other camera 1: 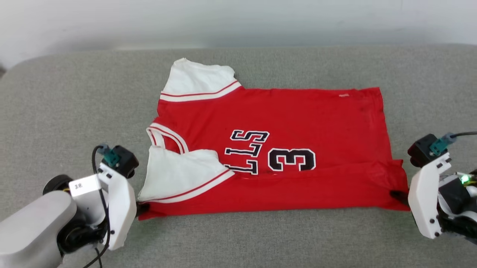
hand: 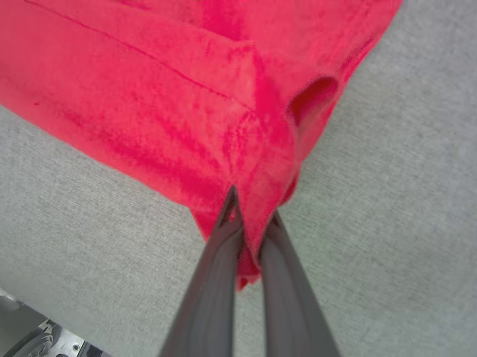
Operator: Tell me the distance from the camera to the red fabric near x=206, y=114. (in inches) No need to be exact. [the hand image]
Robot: 5
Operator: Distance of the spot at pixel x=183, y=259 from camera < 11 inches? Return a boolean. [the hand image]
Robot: True
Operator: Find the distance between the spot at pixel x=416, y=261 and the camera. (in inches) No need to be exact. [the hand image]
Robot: 5
